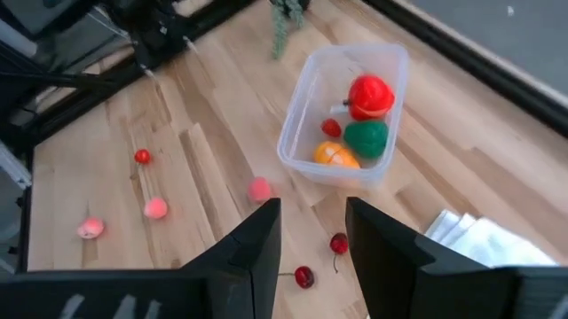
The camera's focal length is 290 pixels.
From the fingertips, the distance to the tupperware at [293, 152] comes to 22.9 cm.
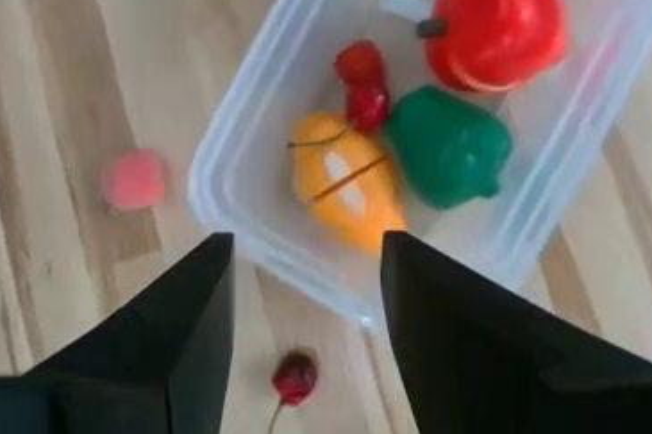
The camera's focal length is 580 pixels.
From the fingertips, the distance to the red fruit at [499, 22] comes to 16.9 cm.
